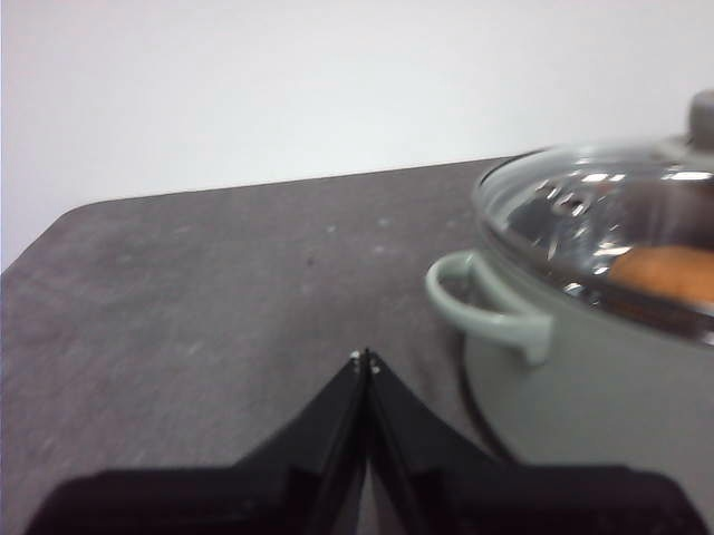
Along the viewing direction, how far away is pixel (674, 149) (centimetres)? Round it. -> 25 centimetres
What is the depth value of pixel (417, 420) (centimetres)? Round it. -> 9 centimetres
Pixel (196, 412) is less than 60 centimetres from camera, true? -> Yes
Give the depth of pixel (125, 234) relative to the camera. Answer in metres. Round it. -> 0.64 metres
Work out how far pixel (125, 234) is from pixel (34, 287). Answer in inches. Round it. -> 5 inches
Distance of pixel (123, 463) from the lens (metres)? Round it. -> 0.32 metres
